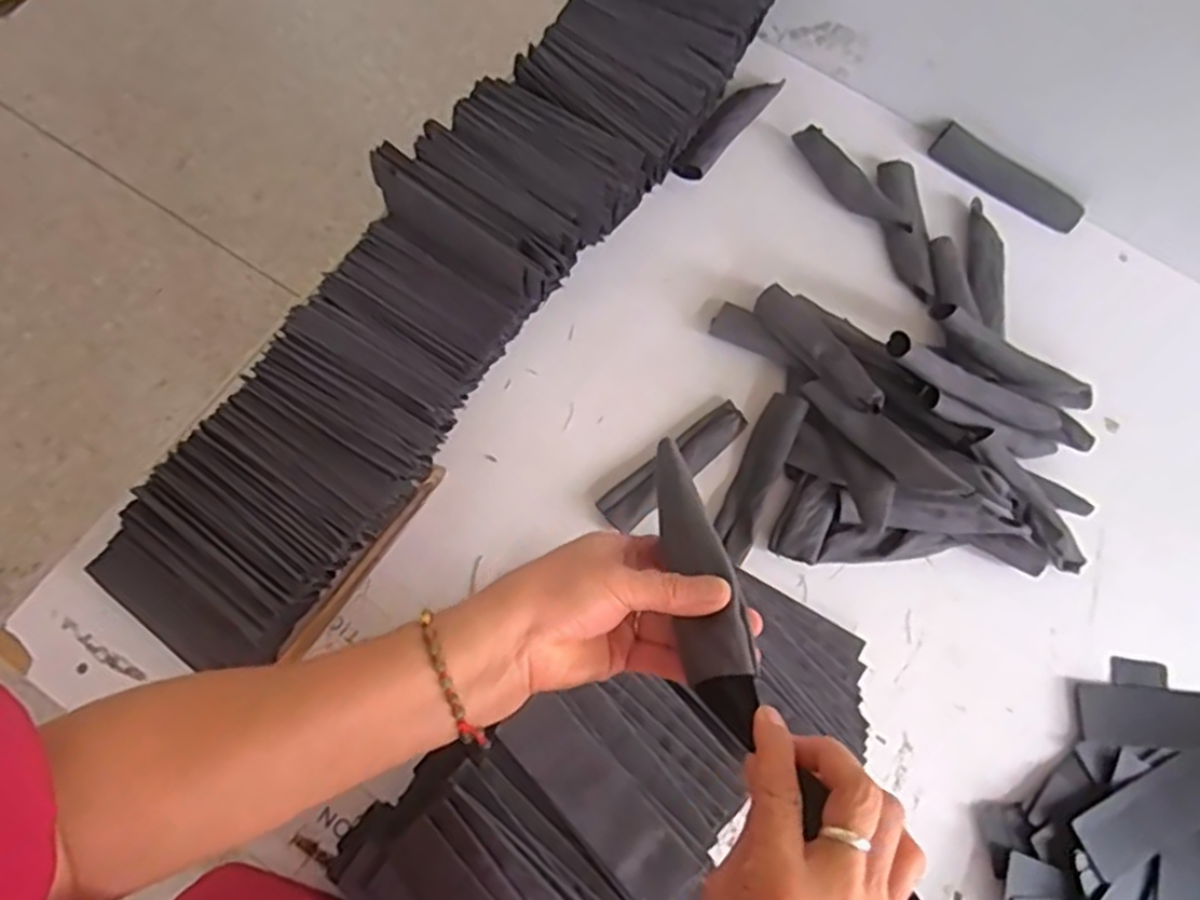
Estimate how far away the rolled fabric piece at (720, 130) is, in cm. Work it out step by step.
Opposite edges: (766, 82), (680, 177)
True size ≈ 12.4 cm
Size in the image = √((766 − 680)² + (177 − 82)²) = 128 px
Focal length ≈ 800 px
Distance = focal length × true size / size in the image = 800 × 12.4 / 128 = 77.5 cm
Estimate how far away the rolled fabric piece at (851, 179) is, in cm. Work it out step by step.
Opposite edges: (803, 129), (907, 232)
True size ≈ 13.9 cm
Size in the image = √((907 − 803)² + (232 − 129)²) = 146 px
Distance = focal length × true size / size in the image = 800 × 13.9 / 146 = 76.2 cm
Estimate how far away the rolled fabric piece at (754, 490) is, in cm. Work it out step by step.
Opposite edges: (794, 394), (728, 556)
True size ≈ 14.6 cm
Size in the image = √((794 − 728)² + (556 − 394)²) = 175 px
Distance = focal length × true size / size in the image = 800 × 14.6 / 175 = 66.7 cm
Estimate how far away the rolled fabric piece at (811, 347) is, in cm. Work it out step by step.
Opposite edges: (761, 292), (880, 410)
True size ≈ 14.2 cm
Size in the image = √((880 − 761)² + (410 − 292)²) = 168 px
Distance = focal length × true size / size in the image = 800 × 14.2 / 168 = 67.6 cm
